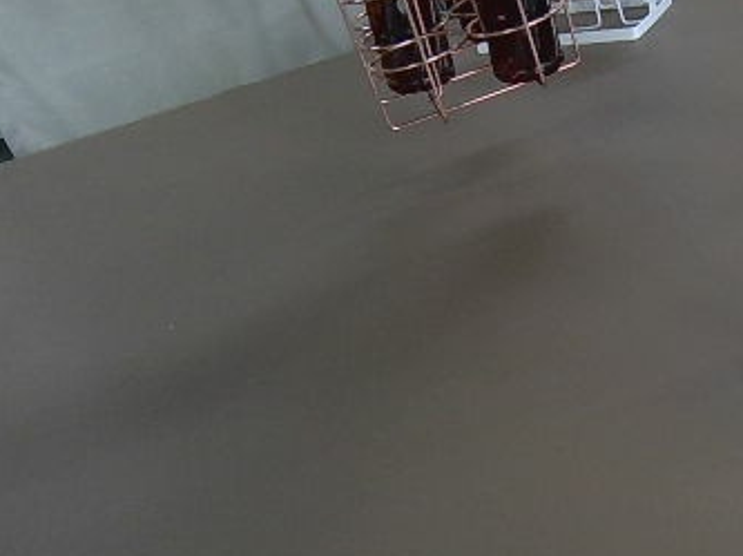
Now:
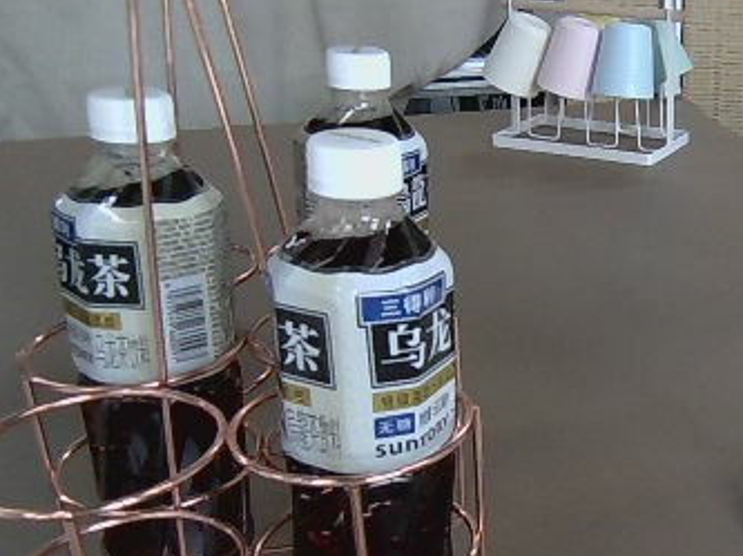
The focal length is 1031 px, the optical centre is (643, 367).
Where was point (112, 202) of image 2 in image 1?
moved
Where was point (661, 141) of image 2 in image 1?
[644, 9]
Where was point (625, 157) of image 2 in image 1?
[610, 35]
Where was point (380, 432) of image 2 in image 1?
moved
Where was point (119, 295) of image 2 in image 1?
moved
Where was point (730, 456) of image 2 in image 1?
out of view
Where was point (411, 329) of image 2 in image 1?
moved
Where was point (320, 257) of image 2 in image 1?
moved
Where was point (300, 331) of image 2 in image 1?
moved
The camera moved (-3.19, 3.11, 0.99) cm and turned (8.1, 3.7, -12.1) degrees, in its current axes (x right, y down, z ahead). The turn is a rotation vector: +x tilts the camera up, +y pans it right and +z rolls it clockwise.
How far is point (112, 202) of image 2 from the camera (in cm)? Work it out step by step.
In image 1: it moved, so can't triangulate
Depth ≈ 37.8 cm
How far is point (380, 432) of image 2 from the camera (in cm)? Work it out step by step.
In image 1: it moved, so can't triangulate
Depth ≈ 36.9 cm
